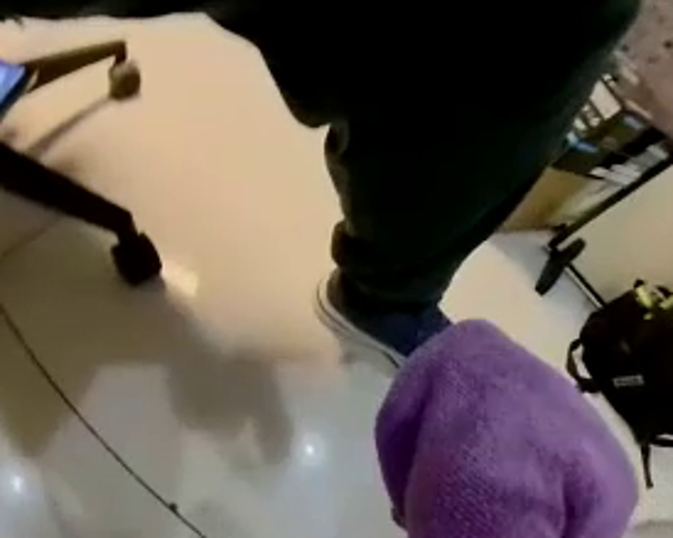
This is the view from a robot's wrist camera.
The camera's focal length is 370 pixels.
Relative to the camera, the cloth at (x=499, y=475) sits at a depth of 6.5 cm.
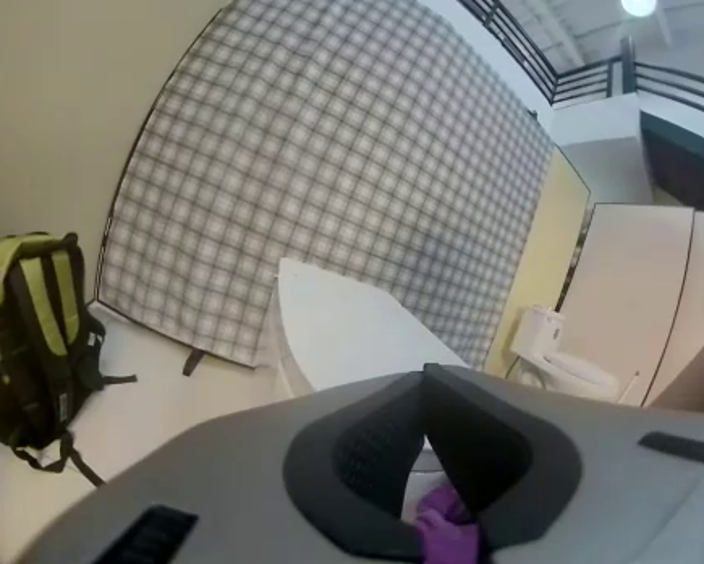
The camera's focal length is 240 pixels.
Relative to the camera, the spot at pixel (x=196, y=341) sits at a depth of 86.6 cm.
